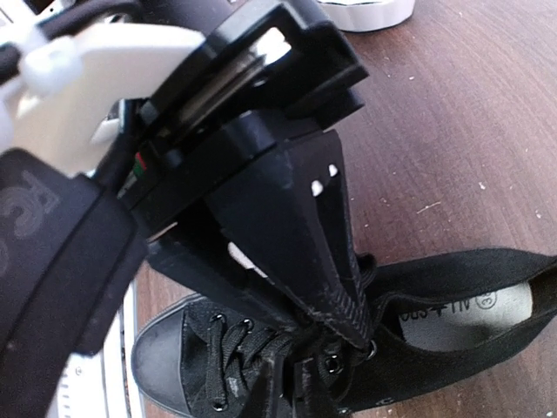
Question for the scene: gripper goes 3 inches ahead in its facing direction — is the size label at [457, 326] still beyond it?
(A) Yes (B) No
(B)
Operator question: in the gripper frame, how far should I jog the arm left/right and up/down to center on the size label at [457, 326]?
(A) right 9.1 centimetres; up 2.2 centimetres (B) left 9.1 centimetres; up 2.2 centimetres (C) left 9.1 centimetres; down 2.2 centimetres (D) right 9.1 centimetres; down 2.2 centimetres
(D)
